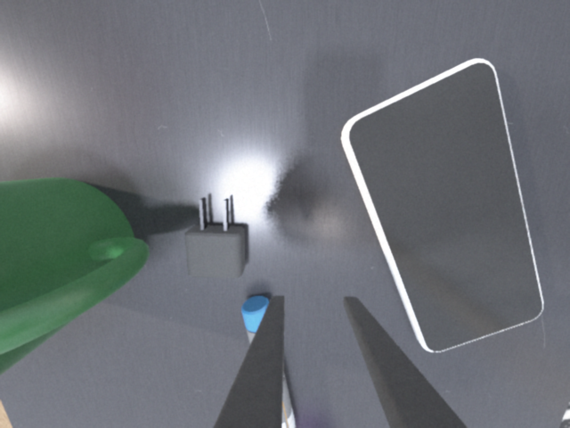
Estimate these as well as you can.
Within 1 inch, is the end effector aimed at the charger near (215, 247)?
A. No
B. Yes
A

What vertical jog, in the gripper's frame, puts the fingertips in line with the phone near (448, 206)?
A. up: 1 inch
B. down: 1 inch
A

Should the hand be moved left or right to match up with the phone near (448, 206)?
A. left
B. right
B

